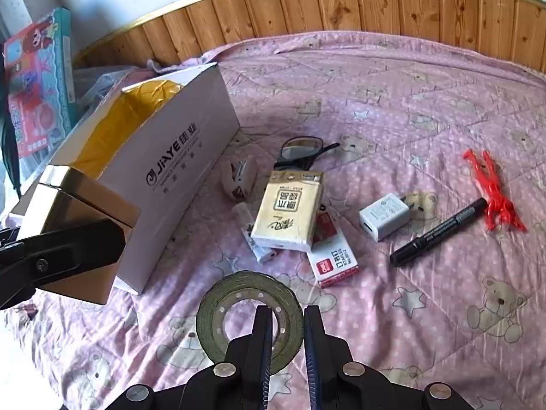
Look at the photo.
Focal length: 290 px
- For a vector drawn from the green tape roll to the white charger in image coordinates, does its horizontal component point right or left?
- right
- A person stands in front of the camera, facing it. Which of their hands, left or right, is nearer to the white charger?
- left
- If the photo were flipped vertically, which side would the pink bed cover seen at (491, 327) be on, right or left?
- right
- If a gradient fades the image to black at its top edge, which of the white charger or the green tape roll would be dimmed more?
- the white charger
